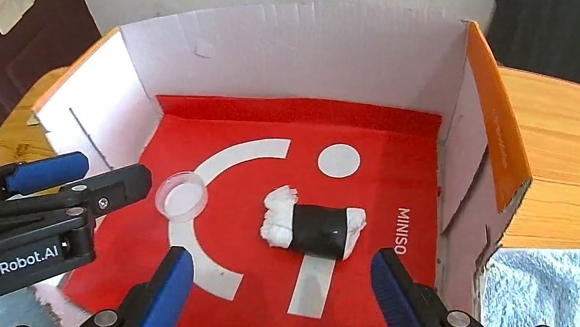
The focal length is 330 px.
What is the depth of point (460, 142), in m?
0.19
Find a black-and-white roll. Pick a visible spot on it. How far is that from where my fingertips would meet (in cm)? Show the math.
Where the fingertips would meet: pixel (282, 259), depth ≈ 12.9 cm
Black-and-white roll: pixel (315, 231), depth ≈ 19.6 cm
Ahead = object depth - fingertip depth = 19.6 - 12.9 = 6.7 cm
Right of the fingertips ≈ 2.1 cm
Down from the fingertips ≈ 0.1 cm
Distance = sqrt(ahead^2 + right^2 + down^2) = sqrt(6.7^2 + 2.1^2 + 0.1^2) = 7.0 cm
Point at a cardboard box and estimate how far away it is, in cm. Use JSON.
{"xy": [139, 97], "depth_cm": 28.8}
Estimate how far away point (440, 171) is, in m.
0.22
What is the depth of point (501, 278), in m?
0.17
